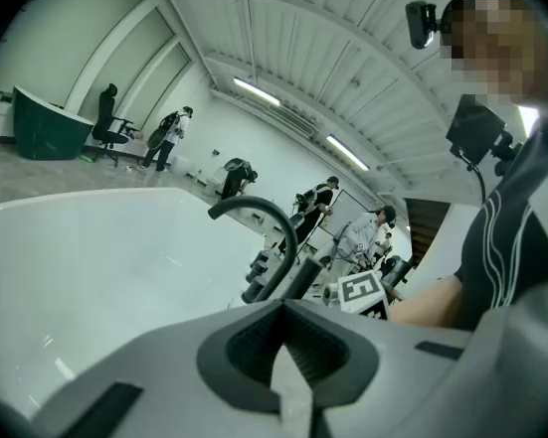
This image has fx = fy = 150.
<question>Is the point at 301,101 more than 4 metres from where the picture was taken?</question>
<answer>No</answer>
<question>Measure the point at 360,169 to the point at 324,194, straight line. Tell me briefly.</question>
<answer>Looks like 2.36 metres.</answer>
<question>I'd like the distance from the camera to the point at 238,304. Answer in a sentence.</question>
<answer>It's 0.40 metres away.</answer>
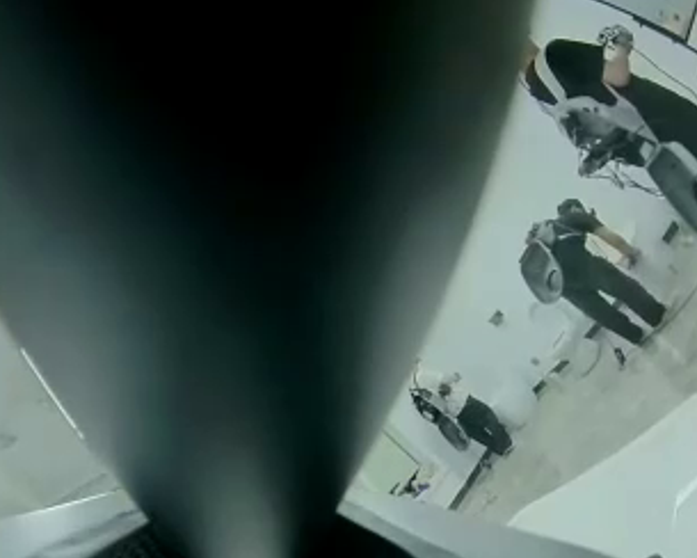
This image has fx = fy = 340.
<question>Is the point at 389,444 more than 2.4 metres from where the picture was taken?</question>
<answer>Yes</answer>
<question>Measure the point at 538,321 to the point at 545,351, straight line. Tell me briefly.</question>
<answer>Looks like 0.63 metres.</answer>
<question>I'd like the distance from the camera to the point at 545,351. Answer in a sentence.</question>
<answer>It's 3.78 metres away.</answer>
